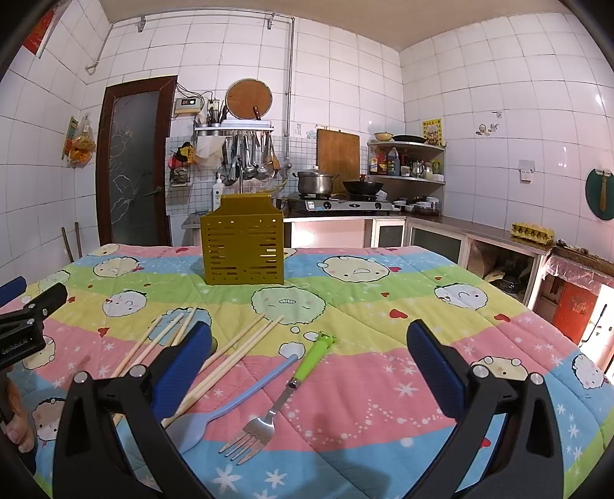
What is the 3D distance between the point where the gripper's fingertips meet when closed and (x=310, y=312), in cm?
20.8

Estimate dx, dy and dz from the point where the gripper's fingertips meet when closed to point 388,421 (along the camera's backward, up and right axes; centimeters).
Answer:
(-1.8, -10.0, 6.4)

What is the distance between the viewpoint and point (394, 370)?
0.684 ft

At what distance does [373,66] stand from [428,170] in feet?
4.204

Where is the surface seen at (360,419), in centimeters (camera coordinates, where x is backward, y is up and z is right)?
(-15.4, -13.6, 4.3)

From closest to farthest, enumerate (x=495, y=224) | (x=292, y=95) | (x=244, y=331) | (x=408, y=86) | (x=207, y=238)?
1. (x=244, y=331)
2. (x=207, y=238)
3. (x=495, y=224)
4. (x=292, y=95)
5. (x=408, y=86)

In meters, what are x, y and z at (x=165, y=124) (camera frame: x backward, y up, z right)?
(-1.340, 0.949, -1.066)

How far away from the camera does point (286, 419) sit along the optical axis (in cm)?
15.8

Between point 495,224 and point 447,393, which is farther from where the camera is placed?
point 495,224

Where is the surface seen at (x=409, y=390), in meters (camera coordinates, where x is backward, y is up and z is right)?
(-0.178, -0.129, 0.094)

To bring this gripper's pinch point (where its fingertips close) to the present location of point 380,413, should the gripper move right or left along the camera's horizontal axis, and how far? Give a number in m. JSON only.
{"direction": "right", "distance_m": 0.059}

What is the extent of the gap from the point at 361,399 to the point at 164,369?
0.173 metres

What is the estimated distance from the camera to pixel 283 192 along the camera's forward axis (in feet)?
5.947

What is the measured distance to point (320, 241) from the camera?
1.500 metres

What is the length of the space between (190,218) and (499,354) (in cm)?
150.0

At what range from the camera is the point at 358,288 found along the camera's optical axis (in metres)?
0.403

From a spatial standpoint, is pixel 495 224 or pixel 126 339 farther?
pixel 495 224

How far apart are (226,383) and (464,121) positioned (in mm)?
2342

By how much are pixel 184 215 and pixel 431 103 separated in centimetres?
248.5

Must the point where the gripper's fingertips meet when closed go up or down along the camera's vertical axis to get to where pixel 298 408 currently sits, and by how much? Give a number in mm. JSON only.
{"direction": "down", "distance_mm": 97}

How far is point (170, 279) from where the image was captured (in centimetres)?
41.4

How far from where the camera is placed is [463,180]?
1674mm

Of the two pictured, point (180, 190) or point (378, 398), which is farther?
point (180, 190)

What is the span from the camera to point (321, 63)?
1.658 m

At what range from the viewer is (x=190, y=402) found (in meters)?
0.160

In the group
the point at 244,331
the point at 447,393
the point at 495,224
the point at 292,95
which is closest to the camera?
the point at 447,393

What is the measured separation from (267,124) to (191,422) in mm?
1864
